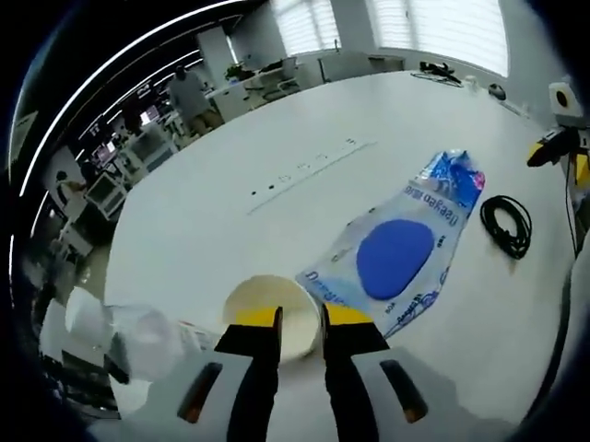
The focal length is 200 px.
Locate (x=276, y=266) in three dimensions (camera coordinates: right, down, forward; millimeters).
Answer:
(-32, 59, 238)

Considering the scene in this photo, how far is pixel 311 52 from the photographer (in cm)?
261.0

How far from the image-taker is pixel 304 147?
40.8 cm

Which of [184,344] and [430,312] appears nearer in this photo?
[184,344]

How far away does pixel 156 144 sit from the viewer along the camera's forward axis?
61.41 inches

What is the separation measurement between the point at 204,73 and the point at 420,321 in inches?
244.63

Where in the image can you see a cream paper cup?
(263, 304)

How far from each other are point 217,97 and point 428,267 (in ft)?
9.969

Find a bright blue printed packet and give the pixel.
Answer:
(452,180)

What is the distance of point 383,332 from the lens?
0.151 metres

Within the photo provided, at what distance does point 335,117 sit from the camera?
1.620 ft

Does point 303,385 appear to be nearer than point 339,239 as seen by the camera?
Yes

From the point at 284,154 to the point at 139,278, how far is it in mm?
412

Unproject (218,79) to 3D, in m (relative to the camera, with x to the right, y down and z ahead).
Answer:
(-2.324, -3.897, 4.014)

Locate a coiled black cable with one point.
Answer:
(507, 221)

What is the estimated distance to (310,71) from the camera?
96.85 inches

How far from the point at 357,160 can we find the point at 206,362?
0.357 m

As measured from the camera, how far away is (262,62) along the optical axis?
12.621 feet

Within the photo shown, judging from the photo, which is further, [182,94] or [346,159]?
[182,94]

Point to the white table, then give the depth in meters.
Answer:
(230, 166), 0.439 meters

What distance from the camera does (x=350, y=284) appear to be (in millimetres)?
190
